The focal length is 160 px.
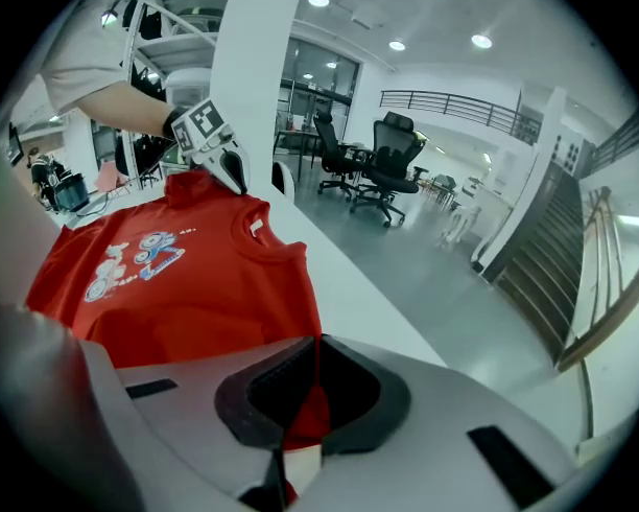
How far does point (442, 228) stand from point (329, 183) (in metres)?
1.78

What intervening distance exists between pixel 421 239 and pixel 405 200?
5.005ft

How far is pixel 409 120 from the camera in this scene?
129.0 cm

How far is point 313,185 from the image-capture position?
2264 mm

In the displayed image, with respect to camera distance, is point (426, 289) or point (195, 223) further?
point (426, 289)

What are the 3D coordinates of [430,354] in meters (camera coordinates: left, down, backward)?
(-0.108, 0.096, -0.120)

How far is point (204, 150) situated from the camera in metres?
0.23

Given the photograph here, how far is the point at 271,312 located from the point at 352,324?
2.88 inches

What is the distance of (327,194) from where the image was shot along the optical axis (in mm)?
2023

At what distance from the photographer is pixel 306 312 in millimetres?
124

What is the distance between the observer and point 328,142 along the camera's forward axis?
68.83 inches

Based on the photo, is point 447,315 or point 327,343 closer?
point 327,343

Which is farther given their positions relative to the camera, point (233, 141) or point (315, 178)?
point (315, 178)

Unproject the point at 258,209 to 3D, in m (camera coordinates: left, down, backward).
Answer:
(0.101, -0.077, -0.247)

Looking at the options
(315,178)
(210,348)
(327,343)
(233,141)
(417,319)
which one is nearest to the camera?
(327,343)

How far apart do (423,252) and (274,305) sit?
1.59 meters

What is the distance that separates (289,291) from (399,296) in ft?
3.11

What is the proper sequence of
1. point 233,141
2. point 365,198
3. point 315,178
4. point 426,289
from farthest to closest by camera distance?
1. point 315,178
2. point 365,198
3. point 426,289
4. point 233,141

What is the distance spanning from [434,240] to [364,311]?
1942 millimetres

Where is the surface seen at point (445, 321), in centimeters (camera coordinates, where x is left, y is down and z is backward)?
(-77.4, 39.9, -77.8)

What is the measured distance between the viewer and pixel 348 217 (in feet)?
5.22

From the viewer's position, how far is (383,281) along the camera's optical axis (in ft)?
3.20

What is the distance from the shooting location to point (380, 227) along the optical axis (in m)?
1.55
